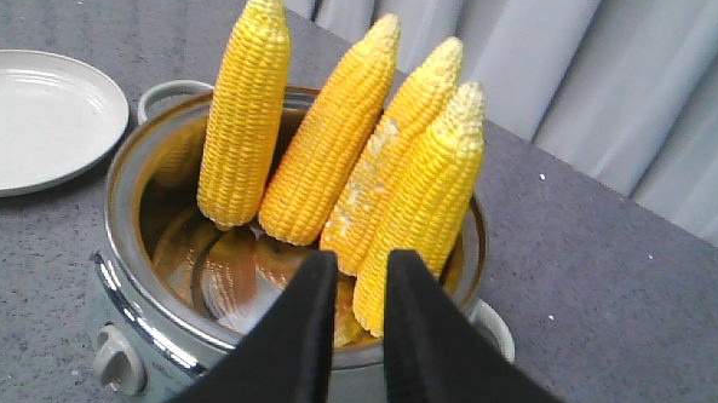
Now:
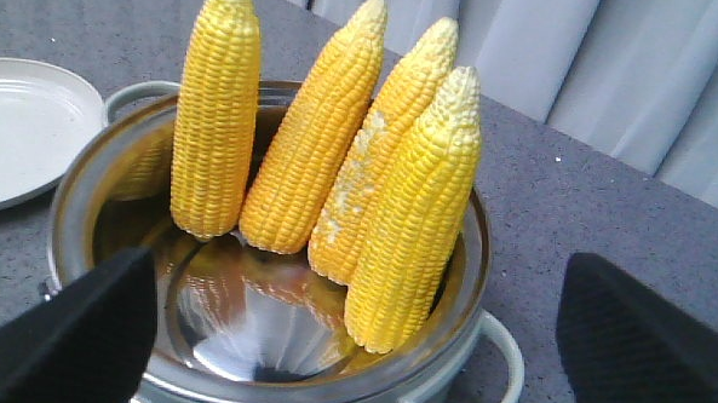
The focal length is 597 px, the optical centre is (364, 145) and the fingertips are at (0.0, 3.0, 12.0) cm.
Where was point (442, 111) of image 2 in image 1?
[451, 120]
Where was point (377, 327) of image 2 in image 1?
[383, 312]
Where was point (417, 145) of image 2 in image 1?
[428, 149]
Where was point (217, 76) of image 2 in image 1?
[251, 79]
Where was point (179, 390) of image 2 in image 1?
[217, 341]
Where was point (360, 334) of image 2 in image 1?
[367, 319]
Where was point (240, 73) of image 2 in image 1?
[271, 77]
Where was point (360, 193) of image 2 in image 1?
[371, 191]
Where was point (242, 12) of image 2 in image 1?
[277, 22]
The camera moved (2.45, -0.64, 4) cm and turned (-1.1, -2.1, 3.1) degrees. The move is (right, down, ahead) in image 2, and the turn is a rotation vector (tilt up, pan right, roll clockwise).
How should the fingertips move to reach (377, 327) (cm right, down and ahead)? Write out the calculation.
In image 1: (383, 312)
Lens distortion: small
Corrected for the turn = (383, 312) rotated by (1.1, 2.1, -3.1) degrees = (413, 298)
Disparity in x = 413 - 377 = 36 px
Pixels from centre = 413 - 364 = 49 px
Depth = (focal length * move right - pixels from centre * move ahead) / disparity = (597 * 2.45 - 49 * 4) / 36 = (1462.65 - 196) / 36 = 1266.65 / 36 = 35.2 cm
Right of the camera = (x - centre x) * depth / focal length = (377 - 364) * 35.2 / 597 = 0.8 cm
Down from the camera = (y - centre y) * depth / focal length = (327 - 145) * 35.2 / 597 = 10.7 cm
Offset = (right, down, depth) - fingertips = (0.8, 10.7, 35.2) - (0.0, 3.0, 12.0) = (0.8, 7.7, 23.2) cm
Is that point where the fingertips would close? no
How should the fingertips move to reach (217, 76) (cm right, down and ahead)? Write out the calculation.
In image 1: (251, 79)
Lens distortion: small
Corrected for the turn = (251, 79) rotated by (1.1, 2.1, -3.1) degrees = (270, 73)
Disparity in x = 270 - 217 = 53 px
Pixels from centre = 270 - 364 = -94 px
Depth = (focal length * move right - pixels from centre * move ahead) / disparity = (597 * 2.45 - (-94) * 4) / 53 = (1462.65 - (-376)) / 53 = 1838.65 / 53 = 34.7 cm
Right of the camera = (x - centre x) * depth / focal length = (217 - 364) * 34.7 / 597 = -8.5 cm
Down from the camera = (y - centre y) * depth / focal length = (76 - 145) * 34.7 / 597 = -4.0 cm
Offset = (right, down, depth) - fingertips = (-8.5, -4.0, 34.7) - (0.0, 3.0, 12.0) = (-8.5, -7.0, 22.7) cm
Is that point where the fingertips would close? no
